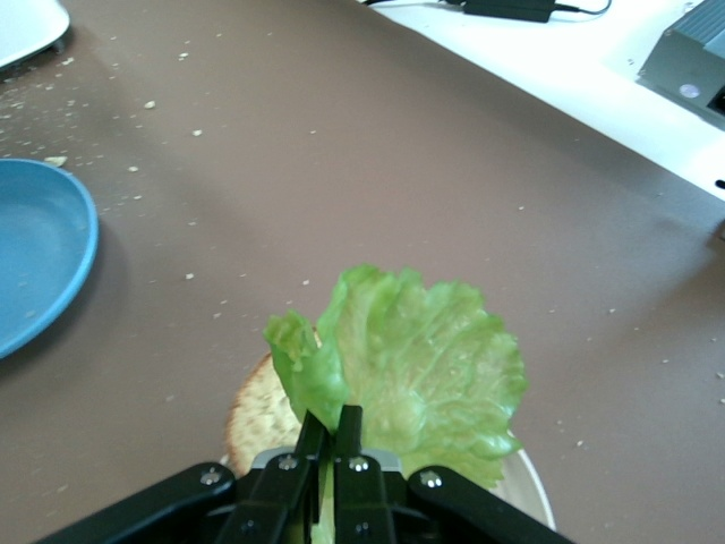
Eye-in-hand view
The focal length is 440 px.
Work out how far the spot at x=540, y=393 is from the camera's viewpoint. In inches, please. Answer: About 12.1 inches from the camera.
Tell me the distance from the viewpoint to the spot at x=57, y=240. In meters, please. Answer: I'd say 0.363 meters.
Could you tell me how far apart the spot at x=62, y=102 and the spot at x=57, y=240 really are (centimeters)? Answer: Just about 19.1 centimeters.
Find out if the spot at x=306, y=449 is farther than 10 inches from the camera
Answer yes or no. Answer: No.
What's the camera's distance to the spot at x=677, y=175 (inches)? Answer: The spot at x=677, y=175 sits about 16.2 inches away.
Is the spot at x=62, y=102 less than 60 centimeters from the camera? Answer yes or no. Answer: Yes.
